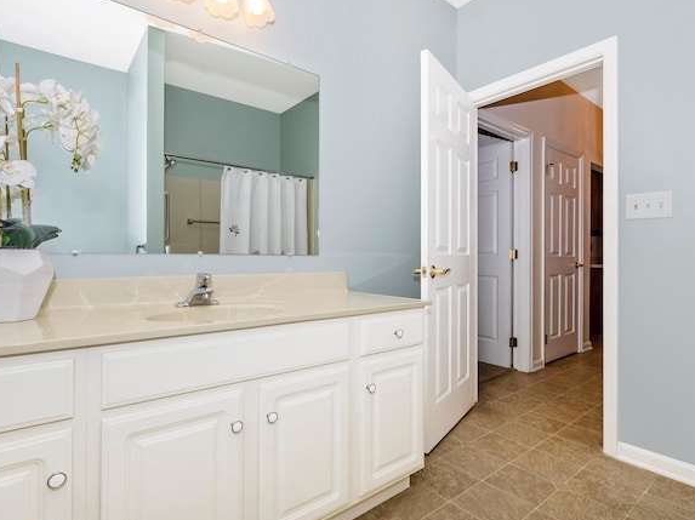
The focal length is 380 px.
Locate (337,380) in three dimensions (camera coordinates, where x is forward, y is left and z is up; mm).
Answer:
(1252, 31, -397)

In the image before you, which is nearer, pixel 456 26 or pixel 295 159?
pixel 295 159

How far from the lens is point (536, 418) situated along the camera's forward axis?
88.3 inches

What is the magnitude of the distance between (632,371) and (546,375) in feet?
4.50

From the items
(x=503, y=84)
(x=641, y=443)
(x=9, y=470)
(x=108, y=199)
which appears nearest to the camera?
(x=9, y=470)

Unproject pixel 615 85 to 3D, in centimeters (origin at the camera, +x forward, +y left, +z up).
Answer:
(184, -130, 85)

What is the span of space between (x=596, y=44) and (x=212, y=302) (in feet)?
7.23

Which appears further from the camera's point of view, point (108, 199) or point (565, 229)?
point (565, 229)

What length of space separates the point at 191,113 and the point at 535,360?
3151 millimetres

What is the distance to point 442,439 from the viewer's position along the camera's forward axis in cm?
199

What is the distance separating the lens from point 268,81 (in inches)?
67.1

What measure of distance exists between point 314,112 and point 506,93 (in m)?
1.26

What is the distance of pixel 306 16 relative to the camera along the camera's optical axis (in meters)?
1.83

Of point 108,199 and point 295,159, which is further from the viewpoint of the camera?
point 295,159

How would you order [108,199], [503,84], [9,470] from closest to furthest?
[9,470]
[108,199]
[503,84]

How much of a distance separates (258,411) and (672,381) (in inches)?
71.0

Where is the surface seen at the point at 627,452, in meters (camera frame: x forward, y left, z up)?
(1.77, -1.33, -0.92)

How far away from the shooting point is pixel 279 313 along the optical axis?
118 centimetres

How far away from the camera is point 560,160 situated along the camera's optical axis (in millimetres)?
3614

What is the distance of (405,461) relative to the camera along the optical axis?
146cm

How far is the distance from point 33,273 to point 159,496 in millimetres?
666

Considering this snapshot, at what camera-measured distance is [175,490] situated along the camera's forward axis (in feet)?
3.05

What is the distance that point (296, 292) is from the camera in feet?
5.56
